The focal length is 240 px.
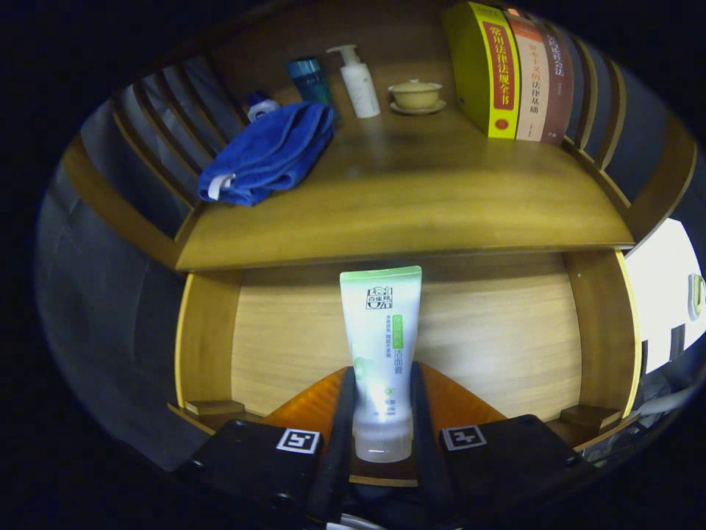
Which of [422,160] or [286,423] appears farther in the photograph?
[422,160]

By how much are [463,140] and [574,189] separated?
0.500 feet

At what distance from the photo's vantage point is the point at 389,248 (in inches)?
7.52

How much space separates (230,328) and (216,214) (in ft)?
0.67

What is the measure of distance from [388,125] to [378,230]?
0.24 meters

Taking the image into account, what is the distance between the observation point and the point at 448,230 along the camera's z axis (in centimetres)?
18.3

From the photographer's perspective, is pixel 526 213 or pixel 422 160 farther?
pixel 422 160

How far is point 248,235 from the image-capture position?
25.6 centimetres

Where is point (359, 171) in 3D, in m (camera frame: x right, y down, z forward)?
(0.004, -0.121, 0.256)

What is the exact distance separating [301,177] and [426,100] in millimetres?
235

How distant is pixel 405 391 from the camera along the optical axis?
0.11 metres

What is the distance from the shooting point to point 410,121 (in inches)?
11.79

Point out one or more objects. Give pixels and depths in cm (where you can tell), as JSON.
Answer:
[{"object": "saucer", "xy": [418, 109], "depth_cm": 28.8}, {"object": "teal container", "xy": [309, 79]}, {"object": "wooden desk", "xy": [406, 199], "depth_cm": 21.3}, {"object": "white pump bottle", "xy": [358, 81]}, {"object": "blue towel", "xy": [270, 154], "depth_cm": 24.3}, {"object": "open drawer", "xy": [494, 331], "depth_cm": 24.0}]

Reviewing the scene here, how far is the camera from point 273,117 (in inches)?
10.03

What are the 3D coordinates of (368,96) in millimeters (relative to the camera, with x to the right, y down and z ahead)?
(12, -323, 305)

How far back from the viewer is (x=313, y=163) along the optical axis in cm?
29.4

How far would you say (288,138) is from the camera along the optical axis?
0.25 meters

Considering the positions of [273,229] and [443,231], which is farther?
[273,229]
